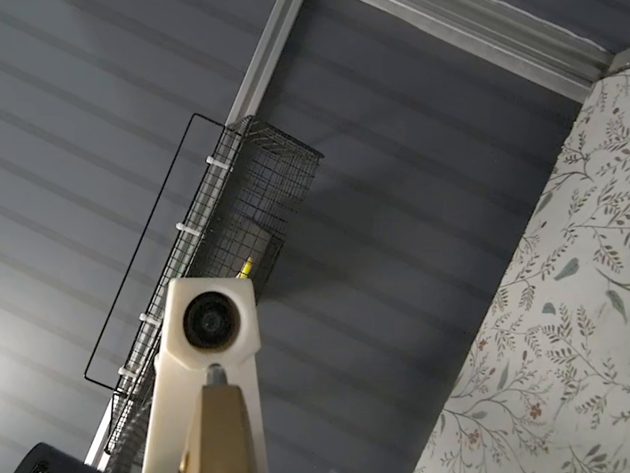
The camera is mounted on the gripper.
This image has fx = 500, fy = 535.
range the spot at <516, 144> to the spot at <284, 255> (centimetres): 32.9
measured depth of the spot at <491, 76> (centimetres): 70.5
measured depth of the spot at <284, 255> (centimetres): 67.8
